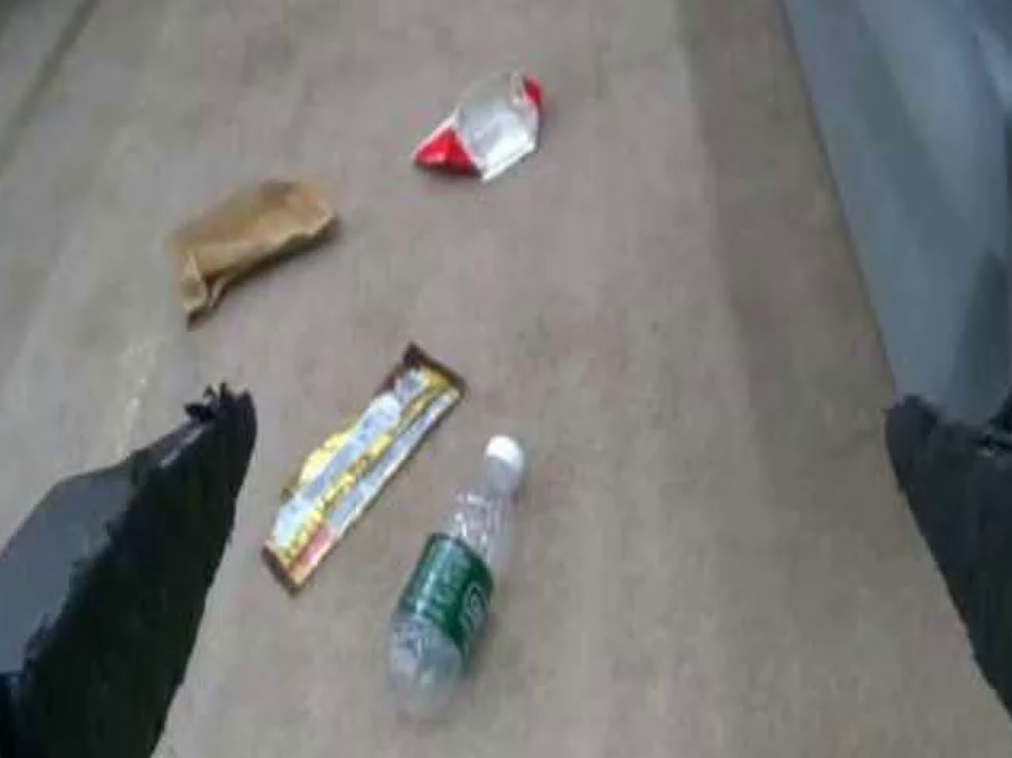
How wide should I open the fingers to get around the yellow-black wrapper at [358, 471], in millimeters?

73 mm

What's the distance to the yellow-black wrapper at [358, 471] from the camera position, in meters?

0.689 m

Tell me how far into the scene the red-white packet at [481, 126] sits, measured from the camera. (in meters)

0.884 m

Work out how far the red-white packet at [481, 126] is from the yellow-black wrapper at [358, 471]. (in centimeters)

35.9 cm

